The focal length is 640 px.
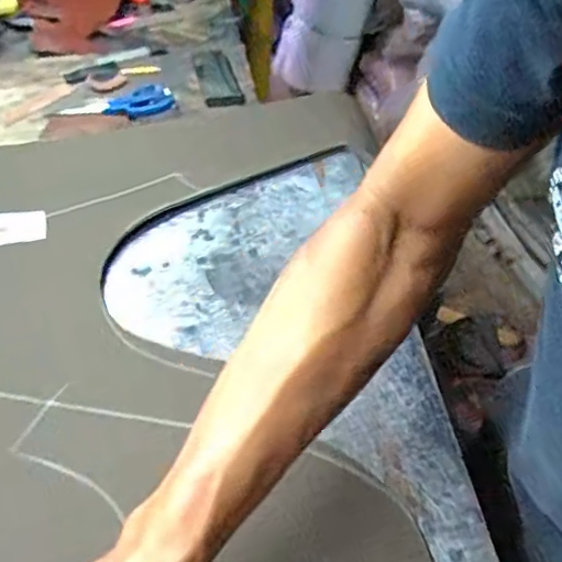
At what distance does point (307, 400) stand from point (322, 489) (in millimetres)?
141

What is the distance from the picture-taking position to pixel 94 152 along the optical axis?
76.1 cm

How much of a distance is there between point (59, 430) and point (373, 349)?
274 millimetres

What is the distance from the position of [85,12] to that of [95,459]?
80.7 centimetres

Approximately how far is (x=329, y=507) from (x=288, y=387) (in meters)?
0.155

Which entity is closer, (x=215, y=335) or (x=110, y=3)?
(x=215, y=335)

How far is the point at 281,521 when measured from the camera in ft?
1.493

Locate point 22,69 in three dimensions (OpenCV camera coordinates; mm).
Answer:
(-392, -320, 932)

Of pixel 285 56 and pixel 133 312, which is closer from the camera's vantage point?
pixel 133 312

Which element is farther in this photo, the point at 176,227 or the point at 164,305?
the point at 176,227

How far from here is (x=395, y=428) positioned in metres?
0.505

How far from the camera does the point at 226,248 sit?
2.108 feet

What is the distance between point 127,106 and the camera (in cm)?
83.8

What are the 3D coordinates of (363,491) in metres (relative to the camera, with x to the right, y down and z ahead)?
(0.058, 0.150, 0.468)

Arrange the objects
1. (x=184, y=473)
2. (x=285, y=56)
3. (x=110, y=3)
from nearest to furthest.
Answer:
(x=184, y=473) < (x=110, y=3) < (x=285, y=56)

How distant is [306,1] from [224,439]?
7.708 feet

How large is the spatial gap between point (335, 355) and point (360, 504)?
6.13 inches

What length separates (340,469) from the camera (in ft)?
1.567

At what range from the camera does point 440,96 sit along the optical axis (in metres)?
0.308

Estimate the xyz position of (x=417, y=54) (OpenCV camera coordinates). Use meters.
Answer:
(0.464, -0.776, 2.171)

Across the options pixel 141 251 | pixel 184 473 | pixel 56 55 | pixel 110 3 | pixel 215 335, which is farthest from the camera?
pixel 110 3

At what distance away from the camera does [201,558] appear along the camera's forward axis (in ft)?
1.087

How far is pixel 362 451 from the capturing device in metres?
0.491
